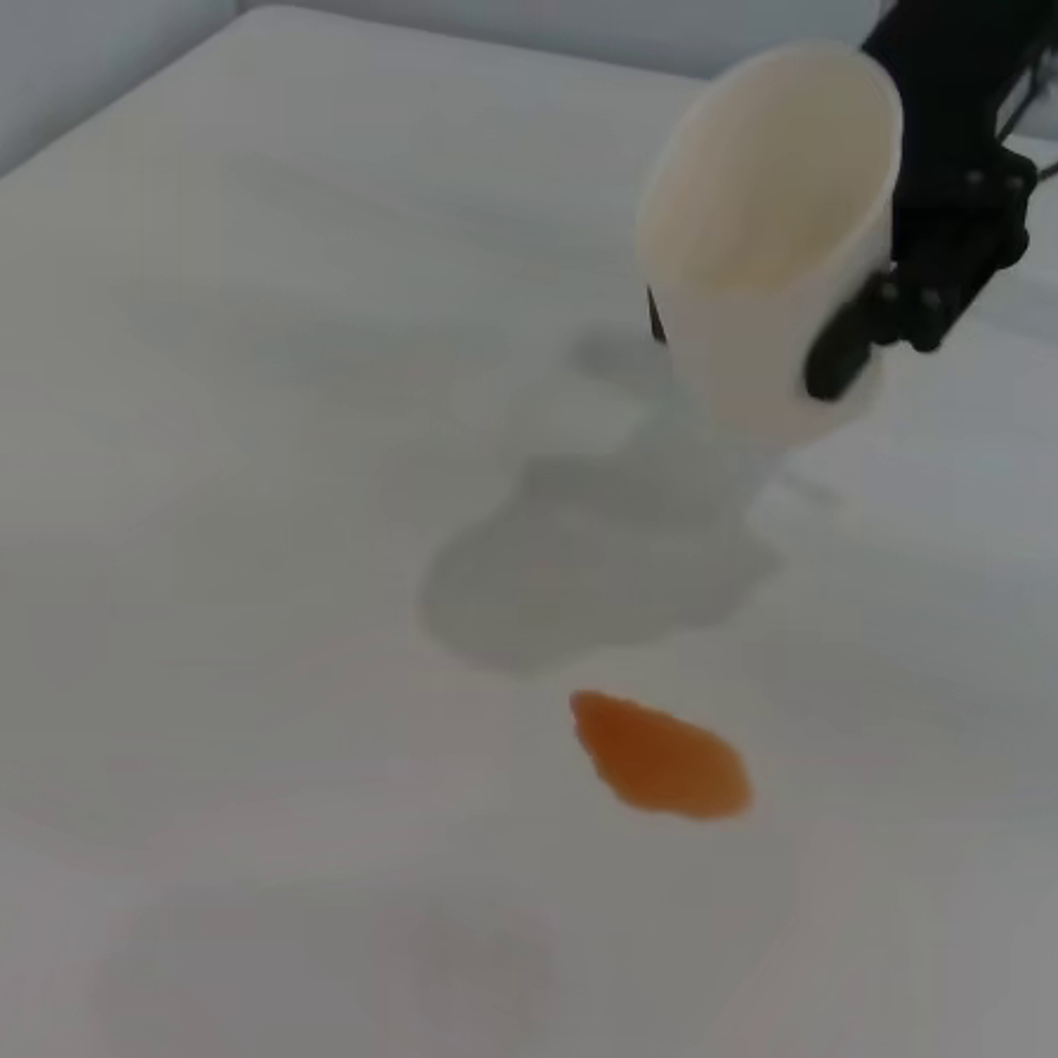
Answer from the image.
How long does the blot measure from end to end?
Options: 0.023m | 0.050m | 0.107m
0.050m
